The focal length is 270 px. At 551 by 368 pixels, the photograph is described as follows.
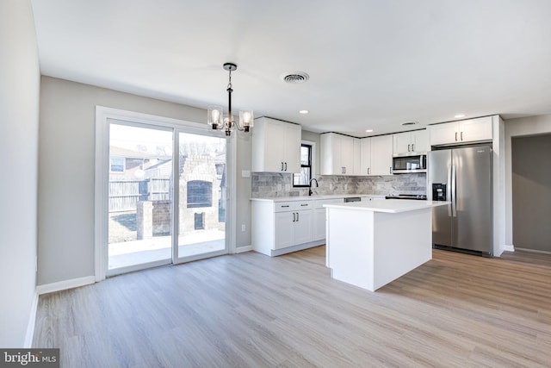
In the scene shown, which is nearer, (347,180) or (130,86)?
(130,86)

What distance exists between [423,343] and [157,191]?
3.51m

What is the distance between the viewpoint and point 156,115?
374 cm

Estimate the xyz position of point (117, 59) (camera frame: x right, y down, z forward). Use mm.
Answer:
(-1509, -1193, 2564)

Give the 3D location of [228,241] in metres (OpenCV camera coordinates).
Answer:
(-0.80, 0.98, 4.57)

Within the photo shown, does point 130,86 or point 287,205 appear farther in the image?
point 287,205

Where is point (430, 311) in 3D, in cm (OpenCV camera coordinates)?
(145, 120, 252)

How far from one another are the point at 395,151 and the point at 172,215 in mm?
4779

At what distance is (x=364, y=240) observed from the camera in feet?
10.0

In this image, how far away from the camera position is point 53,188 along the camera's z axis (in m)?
2.96

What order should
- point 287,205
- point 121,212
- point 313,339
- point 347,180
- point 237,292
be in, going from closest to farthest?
1. point 313,339
2. point 237,292
3. point 121,212
4. point 287,205
5. point 347,180

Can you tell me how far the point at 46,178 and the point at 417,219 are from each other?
455cm

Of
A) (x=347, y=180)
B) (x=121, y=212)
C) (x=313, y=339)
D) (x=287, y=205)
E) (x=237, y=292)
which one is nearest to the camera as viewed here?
(x=313, y=339)

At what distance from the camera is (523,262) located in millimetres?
4133

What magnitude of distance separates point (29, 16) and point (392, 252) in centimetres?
388

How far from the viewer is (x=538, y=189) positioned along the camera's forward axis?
4.96m

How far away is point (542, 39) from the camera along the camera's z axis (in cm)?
216

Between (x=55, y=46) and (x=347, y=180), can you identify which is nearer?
(x=55, y=46)

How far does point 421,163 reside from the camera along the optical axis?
215 inches

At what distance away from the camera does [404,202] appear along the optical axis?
3863mm

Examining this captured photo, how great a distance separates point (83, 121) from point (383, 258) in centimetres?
387

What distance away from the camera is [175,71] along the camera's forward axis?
283 centimetres

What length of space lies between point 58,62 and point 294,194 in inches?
164
